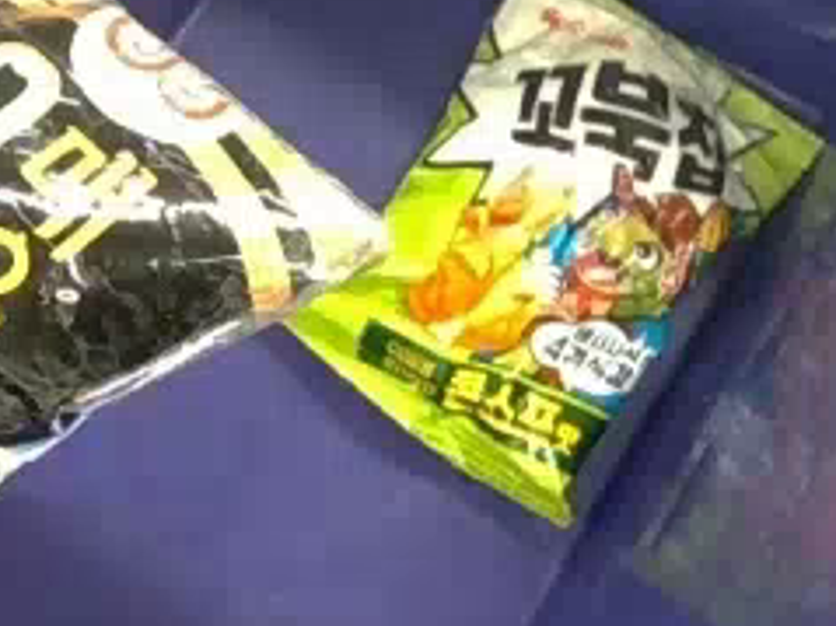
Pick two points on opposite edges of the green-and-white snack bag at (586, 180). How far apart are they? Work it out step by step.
Real size: about 12.6 cm
Edge pixels: (411, 435), (681, 43)
Apparent size = sqrt((681 - 411)^2 + (435 - 43)^2) = 476 px
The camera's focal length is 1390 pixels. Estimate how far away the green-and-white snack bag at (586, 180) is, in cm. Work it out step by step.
Depth = focal length * real size / apparent size = 1390 * 12.6 / 476 = 36.8 cm
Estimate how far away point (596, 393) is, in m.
0.348
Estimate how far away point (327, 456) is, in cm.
36.6
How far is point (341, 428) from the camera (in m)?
0.367
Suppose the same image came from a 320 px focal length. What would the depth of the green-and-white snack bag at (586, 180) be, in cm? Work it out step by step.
Depth = focal length * real size / apparent size = 320 * 12.6 / 476 = 8.5 cm
